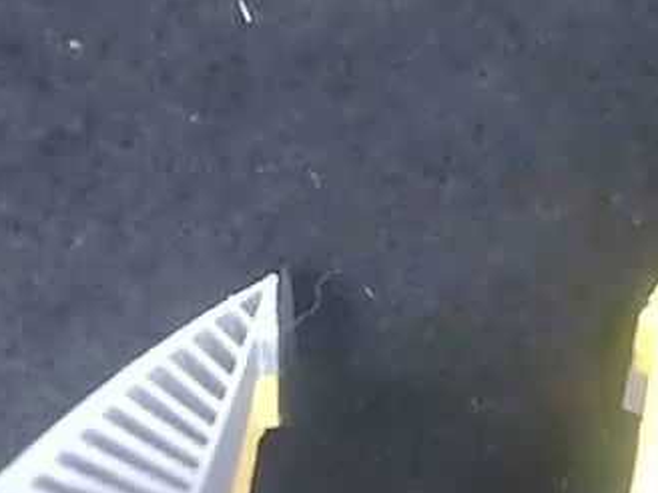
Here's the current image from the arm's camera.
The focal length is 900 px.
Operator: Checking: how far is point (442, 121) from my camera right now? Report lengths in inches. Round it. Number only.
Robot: 5
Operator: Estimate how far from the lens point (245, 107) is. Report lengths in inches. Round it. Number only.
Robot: 5
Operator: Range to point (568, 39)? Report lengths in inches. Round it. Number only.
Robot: 5
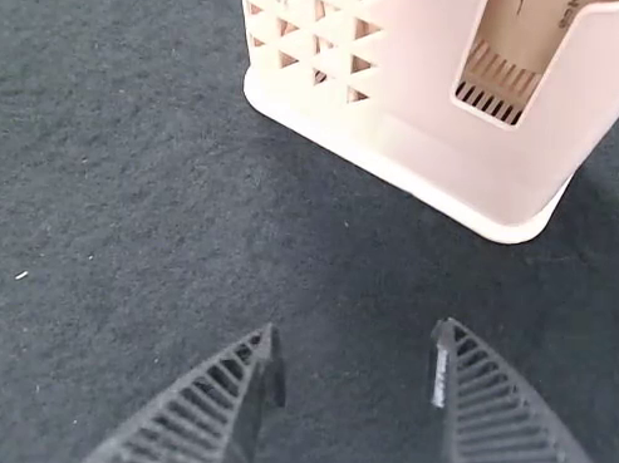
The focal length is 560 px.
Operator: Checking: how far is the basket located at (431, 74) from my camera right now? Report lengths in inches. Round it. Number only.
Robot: 7
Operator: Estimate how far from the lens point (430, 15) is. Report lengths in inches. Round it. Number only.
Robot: 6
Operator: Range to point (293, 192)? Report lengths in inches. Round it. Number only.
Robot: 9
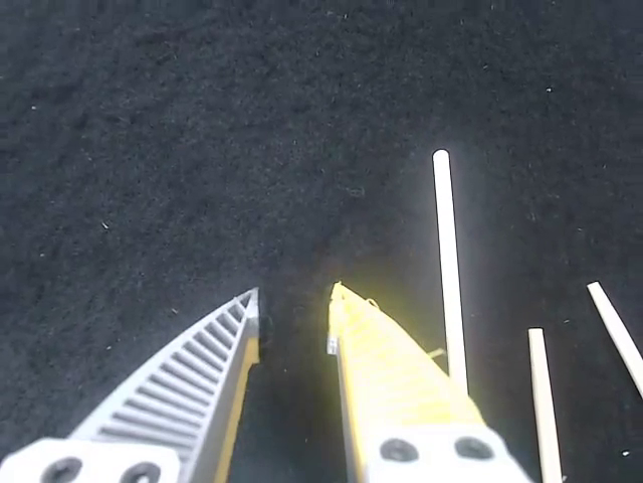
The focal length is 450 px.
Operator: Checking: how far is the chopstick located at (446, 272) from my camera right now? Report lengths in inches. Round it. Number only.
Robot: 7
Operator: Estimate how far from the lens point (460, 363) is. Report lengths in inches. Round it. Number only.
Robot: 7
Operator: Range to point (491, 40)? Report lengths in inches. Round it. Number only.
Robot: 9
